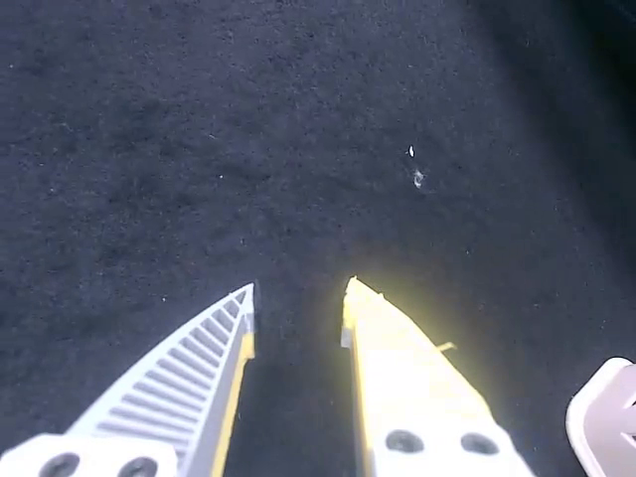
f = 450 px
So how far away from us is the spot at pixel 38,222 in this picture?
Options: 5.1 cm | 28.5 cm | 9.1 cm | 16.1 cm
16.1 cm
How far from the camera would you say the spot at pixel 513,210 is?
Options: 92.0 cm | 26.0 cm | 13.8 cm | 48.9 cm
26.0 cm
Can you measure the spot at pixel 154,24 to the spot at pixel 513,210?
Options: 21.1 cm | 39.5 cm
21.1 cm
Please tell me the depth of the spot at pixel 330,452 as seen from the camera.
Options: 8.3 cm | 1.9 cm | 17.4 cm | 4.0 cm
17.4 cm
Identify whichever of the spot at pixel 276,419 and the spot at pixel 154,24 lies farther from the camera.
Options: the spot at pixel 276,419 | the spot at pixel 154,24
the spot at pixel 154,24
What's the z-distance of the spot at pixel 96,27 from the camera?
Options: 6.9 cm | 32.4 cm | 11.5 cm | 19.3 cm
19.3 cm
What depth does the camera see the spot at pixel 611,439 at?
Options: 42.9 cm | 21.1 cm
21.1 cm
